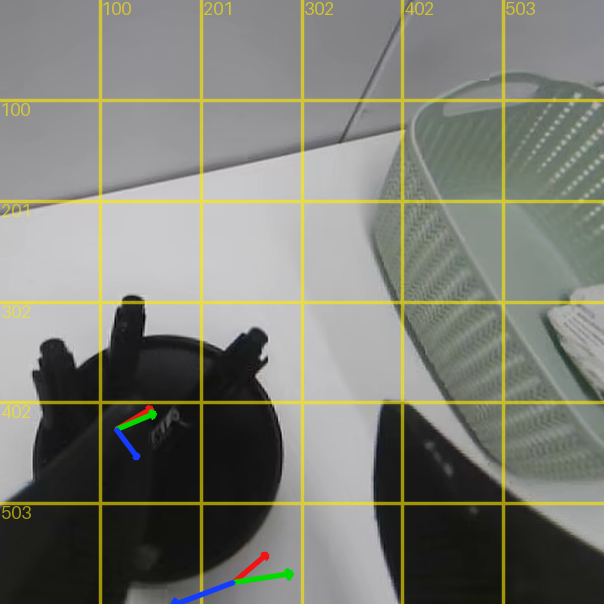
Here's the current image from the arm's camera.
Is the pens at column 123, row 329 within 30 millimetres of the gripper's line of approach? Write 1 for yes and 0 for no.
0
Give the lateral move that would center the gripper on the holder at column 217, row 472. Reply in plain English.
The lateral shift required before the jaws line up with the holder at column 217, row 472 is 15 millimetres to the left.
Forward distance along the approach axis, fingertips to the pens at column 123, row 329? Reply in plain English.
The gripper's remaining advance to be level with the pens at column 123, row 329 is 89 millimetres.
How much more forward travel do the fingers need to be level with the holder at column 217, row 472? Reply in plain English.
Along the tool axis, the holder at column 217, row 472 sits beyond the tool tip by 91 millimetres.
